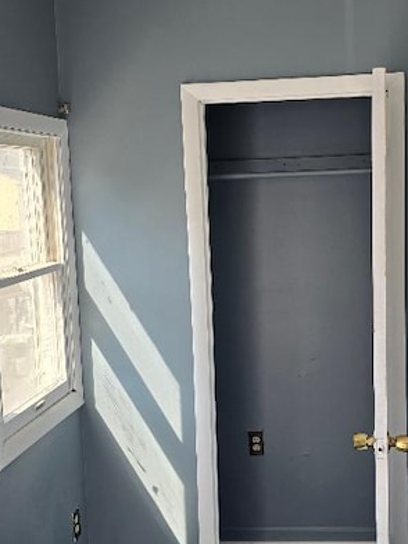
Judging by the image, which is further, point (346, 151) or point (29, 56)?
point (346, 151)

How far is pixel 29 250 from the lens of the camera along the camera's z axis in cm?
303

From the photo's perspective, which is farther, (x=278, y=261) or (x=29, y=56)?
(x=278, y=261)

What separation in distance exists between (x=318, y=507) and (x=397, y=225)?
1566 mm

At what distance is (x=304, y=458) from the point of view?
3765 millimetres

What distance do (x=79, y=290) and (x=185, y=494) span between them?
93 cm

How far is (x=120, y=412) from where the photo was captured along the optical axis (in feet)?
10.7

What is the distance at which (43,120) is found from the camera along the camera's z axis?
295 cm

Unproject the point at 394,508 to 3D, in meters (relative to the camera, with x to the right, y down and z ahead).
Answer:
(0.75, 0.93, 3.04)

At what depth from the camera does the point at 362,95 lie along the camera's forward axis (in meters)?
2.93

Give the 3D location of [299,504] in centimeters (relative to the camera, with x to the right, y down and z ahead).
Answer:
(46, 113, 379)

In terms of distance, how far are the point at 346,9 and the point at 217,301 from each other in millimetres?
1479

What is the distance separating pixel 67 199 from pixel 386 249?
1300mm

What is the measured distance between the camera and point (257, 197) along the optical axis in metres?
3.68

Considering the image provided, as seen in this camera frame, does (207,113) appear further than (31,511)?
Yes

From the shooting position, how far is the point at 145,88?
3.10 m

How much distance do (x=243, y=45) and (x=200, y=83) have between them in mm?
217

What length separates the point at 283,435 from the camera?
12.4ft

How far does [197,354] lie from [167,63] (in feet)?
3.71

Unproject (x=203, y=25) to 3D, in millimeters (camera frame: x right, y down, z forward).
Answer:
(2, -929, 3033)

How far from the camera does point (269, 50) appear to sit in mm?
2994
